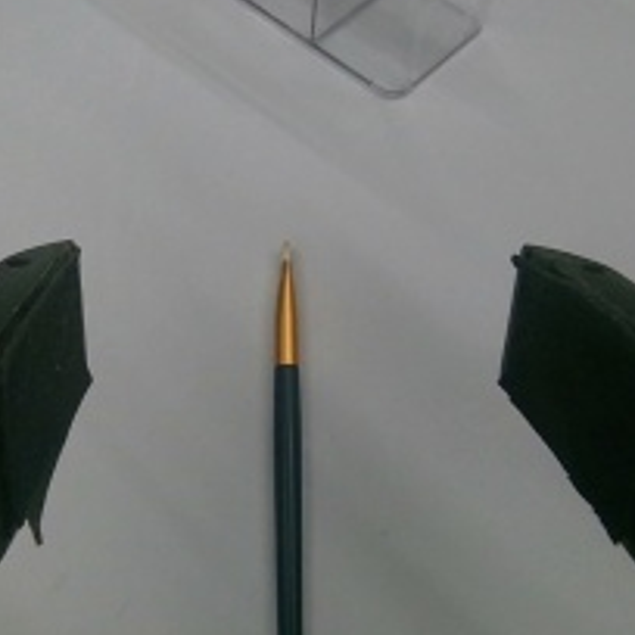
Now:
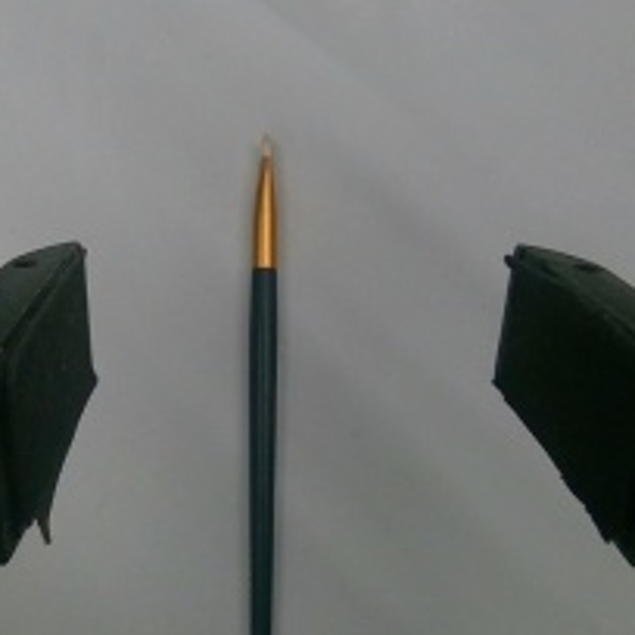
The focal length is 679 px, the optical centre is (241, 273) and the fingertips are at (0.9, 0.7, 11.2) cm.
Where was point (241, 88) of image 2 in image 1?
[261, 201]
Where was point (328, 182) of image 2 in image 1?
[346, 283]
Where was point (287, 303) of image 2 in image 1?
[311, 400]
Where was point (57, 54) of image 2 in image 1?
[91, 172]
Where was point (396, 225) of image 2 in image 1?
[414, 322]
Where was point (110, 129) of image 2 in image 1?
[139, 237]
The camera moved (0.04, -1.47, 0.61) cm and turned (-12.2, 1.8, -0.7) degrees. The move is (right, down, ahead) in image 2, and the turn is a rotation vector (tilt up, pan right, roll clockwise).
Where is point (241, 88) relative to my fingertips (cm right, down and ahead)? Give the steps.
In image 1: (261, 201)
Lens distortion: small
Without the rotation = (261, 201) rotated by (12.2, -1.8, 0.7) degrees = (242, 49)
Disparity in y = 49 − 88 = -39 px
Pixels from centre = 49 − 273 = -224 px
Depth = (focal length × move down − pixels from centre × move ahead) / disparity = (679 × (-1.47) − (-224) × 0.61) / (-39) = (-998.13 − (-136.64)) / (-39) = -861.49 / (-39) = 22.1 cm
Right of the camera = (x − centre x) × depth / focal length = (241 − 241) × 22.1 / 679 = 0.0 cm
Down from the camera = (y − centre y) × depth / focal length = (88 − 273) × 22.1 / 679 = -6.0 cm
Offset = (right, down, depth) − fingertips = (0.0, -6.0, 22.1) − (0.9, 0.7, 11.2) = (-0.9, -6.7, 10.9) cm
Between the fingers? no
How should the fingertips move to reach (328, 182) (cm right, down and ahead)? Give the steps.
In image 1: (346, 283)
Lens distortion: small
Without the rotation = (346, 283) rotated by (12.2, -1.8, 0.7) degrees = (327, 138)
Disparity in y = 138 − 182 = -44 px
Pixels from centre = 138 − 273 = -135 px
Depth = (focal length × move down − pixels from centre × move ahead) / disparity = (679 × (-1.47) − (-135) × 0.61) / (-44) = (-998.13 − (-82.35)) / (-44) = -915.78 / (-44) = 20.8 cm
Right of the camera = (x − centre x) × depth / focal length = (328 − 241) × 20.8 / 679 = 2.7 cm
Down from the camera = (y − centre y) × depth / focal length = (182 − 273) × 20.8 / 679 = -2.8 cm
Offset = (right, down, depth) − fingertips = (2.7, -2.8, 20.8) − (0.9, 0.7, 11.2) = (1.8, -3.5, 9.6) cm
Between the fingers? no
